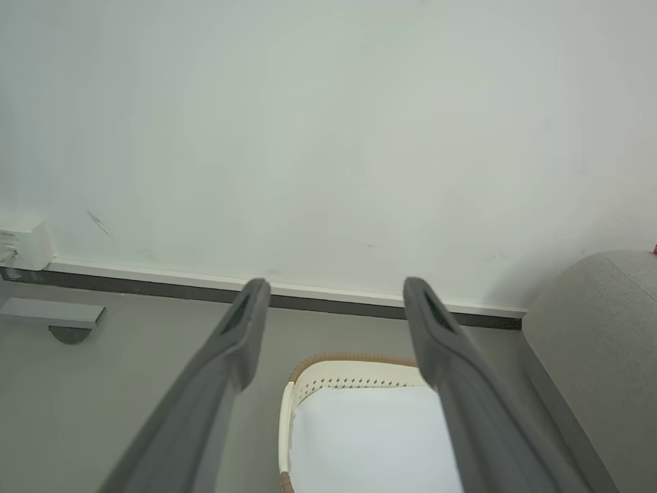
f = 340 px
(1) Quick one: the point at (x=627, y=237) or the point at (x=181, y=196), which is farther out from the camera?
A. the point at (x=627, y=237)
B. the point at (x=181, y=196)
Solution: A
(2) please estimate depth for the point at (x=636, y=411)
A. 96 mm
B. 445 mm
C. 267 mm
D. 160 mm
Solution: B
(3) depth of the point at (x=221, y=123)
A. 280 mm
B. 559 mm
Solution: B
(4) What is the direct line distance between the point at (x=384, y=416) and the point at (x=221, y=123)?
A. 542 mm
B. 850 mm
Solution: A
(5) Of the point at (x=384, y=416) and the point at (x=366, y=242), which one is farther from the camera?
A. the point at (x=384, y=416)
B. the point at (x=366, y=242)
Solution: B
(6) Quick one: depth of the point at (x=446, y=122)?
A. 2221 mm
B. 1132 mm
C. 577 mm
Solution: C
